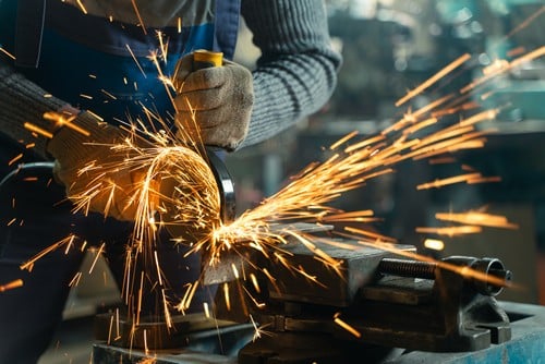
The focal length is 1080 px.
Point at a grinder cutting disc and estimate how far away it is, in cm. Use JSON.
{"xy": [222, 184], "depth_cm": 140.0}
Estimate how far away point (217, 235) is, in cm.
142.0
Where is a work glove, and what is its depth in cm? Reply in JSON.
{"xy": [95, 168], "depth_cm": 147.5}
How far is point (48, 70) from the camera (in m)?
1.661
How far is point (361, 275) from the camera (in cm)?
135.0
